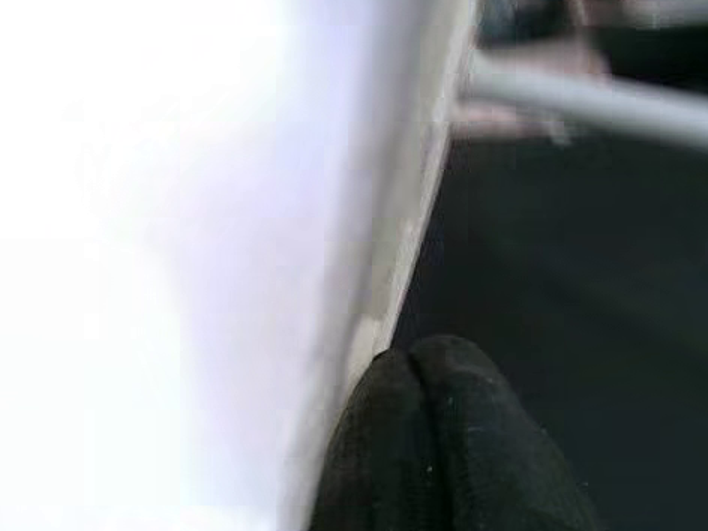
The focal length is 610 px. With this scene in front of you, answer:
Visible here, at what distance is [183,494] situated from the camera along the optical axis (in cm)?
6.3

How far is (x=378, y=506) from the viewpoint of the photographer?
0.06 metres

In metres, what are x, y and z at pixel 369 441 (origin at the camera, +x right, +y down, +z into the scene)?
(0.002, 0.019, 0.066)

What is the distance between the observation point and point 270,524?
63 mm

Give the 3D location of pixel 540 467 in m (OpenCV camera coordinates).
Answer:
(0.020, 0.021, 0.063)

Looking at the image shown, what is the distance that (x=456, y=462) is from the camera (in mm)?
65

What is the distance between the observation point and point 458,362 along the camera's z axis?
7.7 cm

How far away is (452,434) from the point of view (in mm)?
67

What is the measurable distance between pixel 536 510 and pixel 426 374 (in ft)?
0.07

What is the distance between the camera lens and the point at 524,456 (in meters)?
0.06

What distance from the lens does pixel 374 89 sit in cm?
7.8

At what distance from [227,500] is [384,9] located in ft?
0.20

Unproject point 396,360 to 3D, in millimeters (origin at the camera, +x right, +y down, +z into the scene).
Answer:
(6, 13, 80)

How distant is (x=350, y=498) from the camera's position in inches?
2.41
